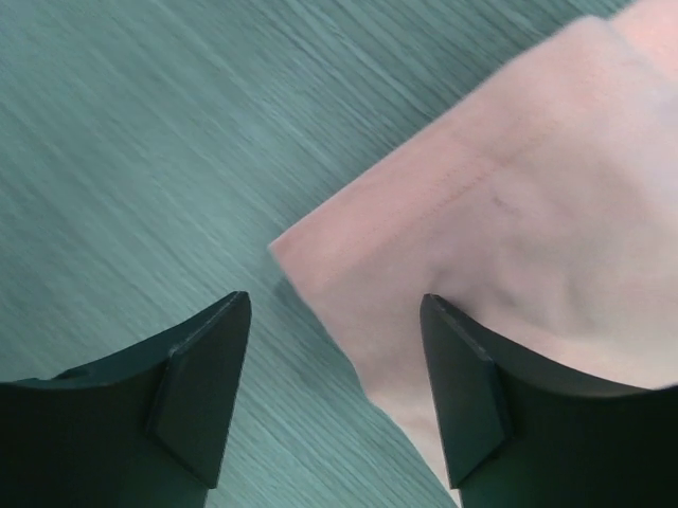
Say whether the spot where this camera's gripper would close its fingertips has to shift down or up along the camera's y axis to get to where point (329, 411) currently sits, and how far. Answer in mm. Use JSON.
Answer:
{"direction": "down", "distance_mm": 46}

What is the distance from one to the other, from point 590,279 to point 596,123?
4.8 cm

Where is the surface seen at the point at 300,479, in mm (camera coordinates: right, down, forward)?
(-17, 97, 177)

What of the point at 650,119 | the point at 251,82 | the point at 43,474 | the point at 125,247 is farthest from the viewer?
the point at 125,247

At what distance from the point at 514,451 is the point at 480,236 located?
0.078 metres

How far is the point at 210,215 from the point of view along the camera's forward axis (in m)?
0.166

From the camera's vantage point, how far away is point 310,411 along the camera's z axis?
170 millimetres

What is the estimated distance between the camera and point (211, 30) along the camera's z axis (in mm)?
154

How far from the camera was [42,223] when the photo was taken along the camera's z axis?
0.187 metres

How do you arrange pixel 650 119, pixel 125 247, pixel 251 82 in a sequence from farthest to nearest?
pixel 125 247 → pixel 251 82 → pixel 650 119

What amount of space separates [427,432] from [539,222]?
8.8 cm

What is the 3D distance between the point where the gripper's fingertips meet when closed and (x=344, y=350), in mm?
22

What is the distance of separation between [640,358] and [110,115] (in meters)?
0.215

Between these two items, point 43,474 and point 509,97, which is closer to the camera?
point 43,474

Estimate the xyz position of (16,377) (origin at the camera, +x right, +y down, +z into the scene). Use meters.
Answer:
(-0.162, 0.062, 0.205)

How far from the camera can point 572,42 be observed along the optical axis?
0.125m

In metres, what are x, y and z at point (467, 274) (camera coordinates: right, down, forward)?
(0.043, 0.007, 0.140)

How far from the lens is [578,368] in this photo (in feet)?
0.448

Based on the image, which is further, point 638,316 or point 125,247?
point 125,247

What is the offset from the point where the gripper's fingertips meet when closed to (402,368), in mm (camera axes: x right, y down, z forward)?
(25, 25, 4)

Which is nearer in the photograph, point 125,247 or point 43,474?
point 43,474

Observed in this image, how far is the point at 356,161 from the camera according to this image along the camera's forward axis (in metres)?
0.149

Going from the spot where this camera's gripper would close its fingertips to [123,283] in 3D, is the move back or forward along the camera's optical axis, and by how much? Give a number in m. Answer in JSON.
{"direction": "forward", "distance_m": 0.032}

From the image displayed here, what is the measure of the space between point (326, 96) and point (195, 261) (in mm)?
84

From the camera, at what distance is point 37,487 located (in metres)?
0.052

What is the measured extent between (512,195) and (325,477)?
135mm

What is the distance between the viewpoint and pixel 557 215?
0.424ft
